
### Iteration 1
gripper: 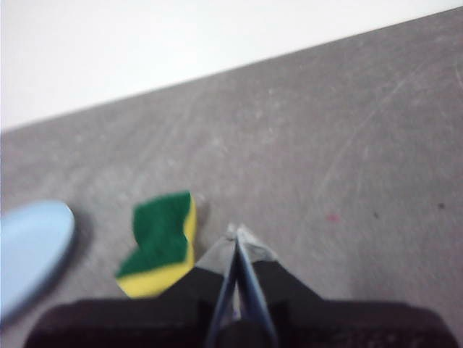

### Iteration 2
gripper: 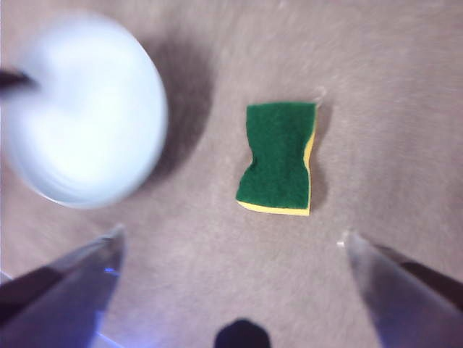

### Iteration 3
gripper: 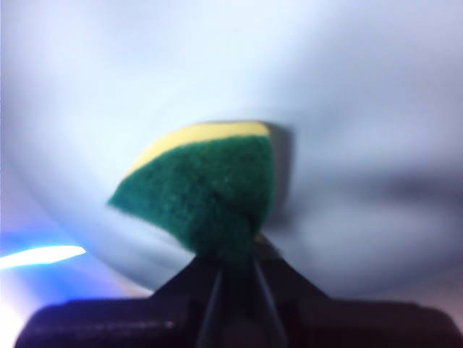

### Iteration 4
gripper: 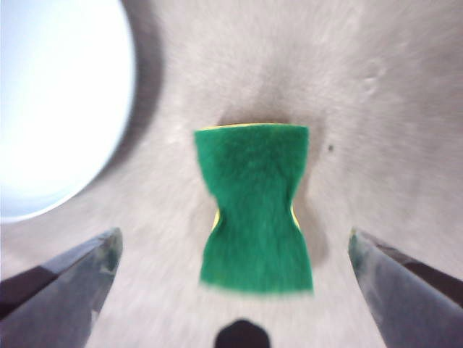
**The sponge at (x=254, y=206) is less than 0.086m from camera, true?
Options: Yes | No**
No

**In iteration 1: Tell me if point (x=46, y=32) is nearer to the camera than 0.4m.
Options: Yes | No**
No

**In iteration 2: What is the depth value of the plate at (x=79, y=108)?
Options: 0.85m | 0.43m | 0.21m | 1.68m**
0.43m

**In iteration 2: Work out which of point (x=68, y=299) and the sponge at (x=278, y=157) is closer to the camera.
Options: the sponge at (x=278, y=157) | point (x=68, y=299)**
point (x=68, y=299)

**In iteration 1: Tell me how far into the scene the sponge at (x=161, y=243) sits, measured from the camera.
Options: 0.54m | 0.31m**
0.31m

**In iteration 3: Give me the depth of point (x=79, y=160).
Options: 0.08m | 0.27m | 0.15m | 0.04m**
0.15m

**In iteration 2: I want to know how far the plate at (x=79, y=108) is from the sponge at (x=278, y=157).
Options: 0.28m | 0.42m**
0.28m

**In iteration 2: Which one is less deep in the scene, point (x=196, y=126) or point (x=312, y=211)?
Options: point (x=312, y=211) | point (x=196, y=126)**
point (x=312, y=211)

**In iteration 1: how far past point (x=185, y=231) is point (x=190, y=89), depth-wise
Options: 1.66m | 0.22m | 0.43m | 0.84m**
0.43m

